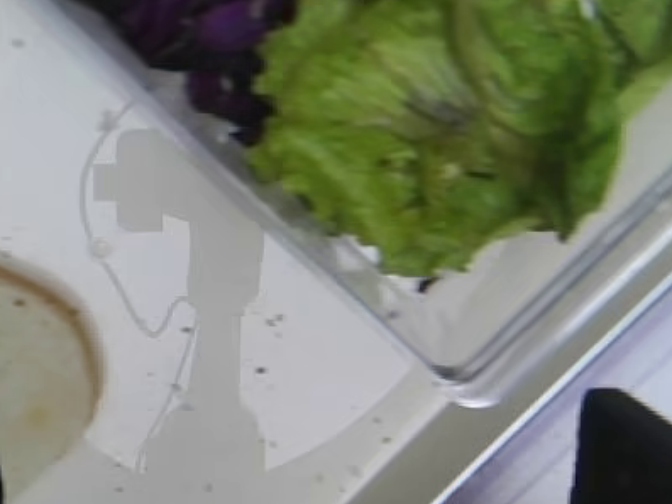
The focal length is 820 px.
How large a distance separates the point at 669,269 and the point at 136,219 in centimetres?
15.7

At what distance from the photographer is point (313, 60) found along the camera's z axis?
222 millimetres

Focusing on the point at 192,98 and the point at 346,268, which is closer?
the point at 192,98

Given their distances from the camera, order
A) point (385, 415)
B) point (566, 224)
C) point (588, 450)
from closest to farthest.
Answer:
point (588, 450), point (566, 224), point (385, 415)

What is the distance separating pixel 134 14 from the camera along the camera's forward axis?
0.219 metres

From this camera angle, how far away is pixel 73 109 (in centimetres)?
23.5

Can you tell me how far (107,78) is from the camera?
0.769 feet

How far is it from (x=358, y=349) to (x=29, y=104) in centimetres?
12.4

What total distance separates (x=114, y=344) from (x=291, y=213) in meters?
0.068

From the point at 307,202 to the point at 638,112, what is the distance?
3.83 inches

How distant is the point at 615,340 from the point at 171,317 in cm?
14.1

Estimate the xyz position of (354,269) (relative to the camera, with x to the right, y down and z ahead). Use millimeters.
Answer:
(6, 5, 258)

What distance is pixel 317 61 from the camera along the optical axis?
22.3 cm

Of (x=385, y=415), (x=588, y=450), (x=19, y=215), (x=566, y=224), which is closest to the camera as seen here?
(x=588, y=450)

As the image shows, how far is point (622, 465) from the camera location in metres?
0.107

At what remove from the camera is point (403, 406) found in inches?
10.67

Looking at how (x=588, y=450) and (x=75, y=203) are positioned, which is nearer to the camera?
(x=588, y=450)

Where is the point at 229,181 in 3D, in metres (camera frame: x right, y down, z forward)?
(-0.032, -0.021, 0.246)

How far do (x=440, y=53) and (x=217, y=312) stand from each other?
0.335ft

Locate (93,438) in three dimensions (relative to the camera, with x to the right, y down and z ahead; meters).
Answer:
(-0.076, 0.059, 0.259)

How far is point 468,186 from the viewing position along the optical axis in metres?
0.234

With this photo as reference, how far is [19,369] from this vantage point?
23.8 cm
